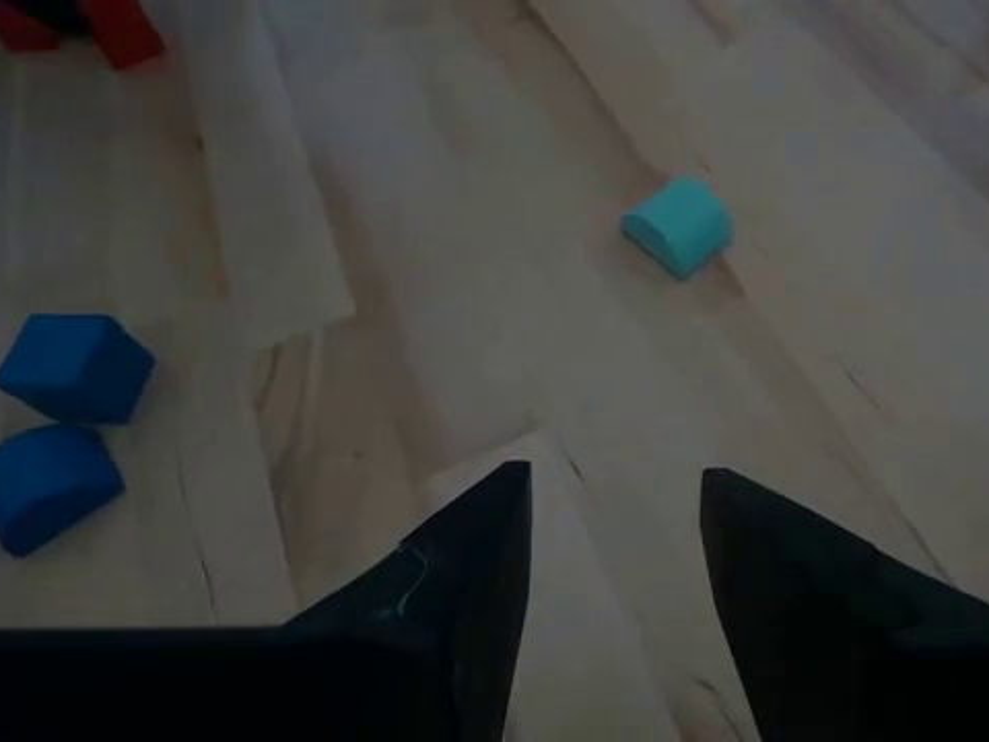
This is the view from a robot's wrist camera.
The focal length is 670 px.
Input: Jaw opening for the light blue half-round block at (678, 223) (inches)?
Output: 1.3 in.
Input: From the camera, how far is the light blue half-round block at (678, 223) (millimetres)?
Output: 256 mm.
